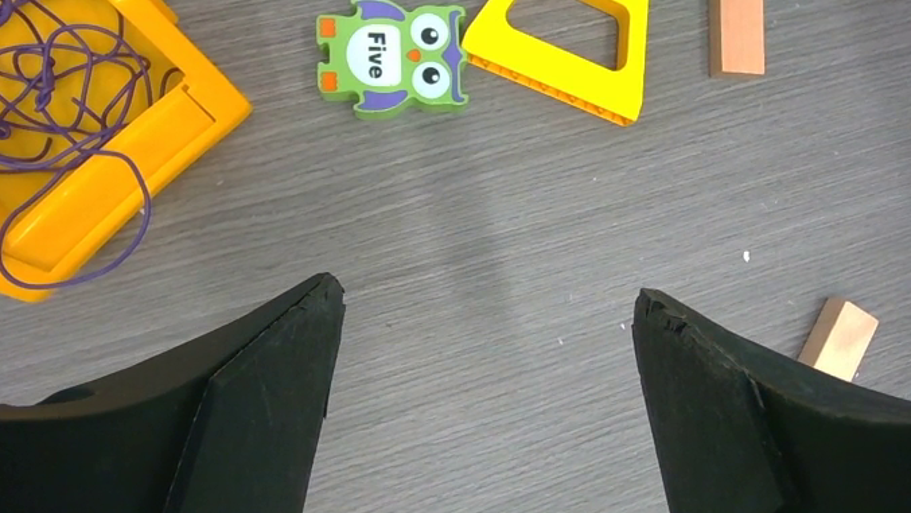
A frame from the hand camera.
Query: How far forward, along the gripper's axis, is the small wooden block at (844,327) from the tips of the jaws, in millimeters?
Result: 77mm
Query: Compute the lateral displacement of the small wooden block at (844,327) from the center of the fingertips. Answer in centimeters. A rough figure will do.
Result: 19cm to the right
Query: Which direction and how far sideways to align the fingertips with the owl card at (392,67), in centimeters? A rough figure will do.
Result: 5cm to the left
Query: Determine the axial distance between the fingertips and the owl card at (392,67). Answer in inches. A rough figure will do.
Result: 6in
